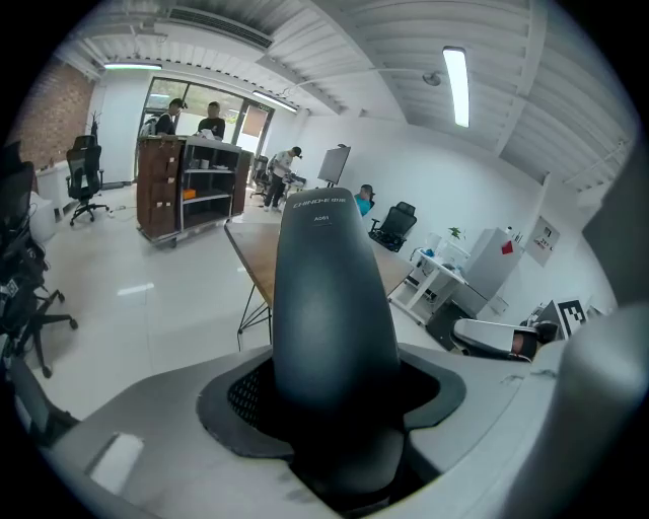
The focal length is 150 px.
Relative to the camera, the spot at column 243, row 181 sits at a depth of 1.65 meters.
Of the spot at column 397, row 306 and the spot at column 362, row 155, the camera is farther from the spot at column 362, row 155.
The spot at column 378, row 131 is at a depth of 2.28 meters.
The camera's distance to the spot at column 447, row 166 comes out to 1.73 meters.
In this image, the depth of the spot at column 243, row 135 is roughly 2.98 meters.
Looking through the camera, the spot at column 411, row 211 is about 2.12 meters away.
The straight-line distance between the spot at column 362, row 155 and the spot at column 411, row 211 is 1.48 meters.
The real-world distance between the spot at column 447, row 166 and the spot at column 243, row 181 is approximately 2.89 meters.
